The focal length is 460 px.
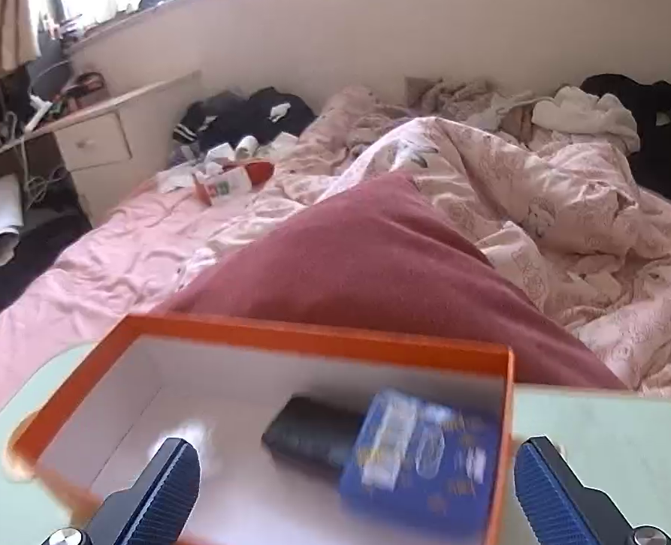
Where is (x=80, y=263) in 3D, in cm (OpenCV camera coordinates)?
(-62.7, -3.4, 102.0)

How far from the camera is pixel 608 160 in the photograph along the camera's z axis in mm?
614

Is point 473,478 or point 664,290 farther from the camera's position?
point 664,290

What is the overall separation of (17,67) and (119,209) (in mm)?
1046

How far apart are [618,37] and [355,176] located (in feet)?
2.982

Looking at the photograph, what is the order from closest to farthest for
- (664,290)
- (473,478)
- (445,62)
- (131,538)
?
(131,538), (473,478), (664,290), (445,62)

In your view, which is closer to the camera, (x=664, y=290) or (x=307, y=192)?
(x=664, y=290)

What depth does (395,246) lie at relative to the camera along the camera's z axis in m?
0.357

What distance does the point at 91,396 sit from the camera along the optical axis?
25.5cm

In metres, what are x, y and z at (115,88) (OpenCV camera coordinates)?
(-0.931, -0.799, 1.701)

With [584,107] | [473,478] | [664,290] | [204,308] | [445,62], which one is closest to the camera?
[473,478]

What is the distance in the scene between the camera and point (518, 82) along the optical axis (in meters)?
1.128

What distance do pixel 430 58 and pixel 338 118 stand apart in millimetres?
327

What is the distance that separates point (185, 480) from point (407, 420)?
0.431ft

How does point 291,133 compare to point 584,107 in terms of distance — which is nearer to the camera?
point 584,107

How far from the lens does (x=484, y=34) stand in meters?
1.098

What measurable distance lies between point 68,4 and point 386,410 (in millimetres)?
2355

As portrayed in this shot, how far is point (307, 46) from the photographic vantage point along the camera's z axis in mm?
1326

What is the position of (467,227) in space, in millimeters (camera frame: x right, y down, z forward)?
(158, -56, 541)

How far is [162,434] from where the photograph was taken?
276mm

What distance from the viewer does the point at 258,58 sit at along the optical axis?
1.409 meters

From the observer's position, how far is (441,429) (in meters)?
0.199
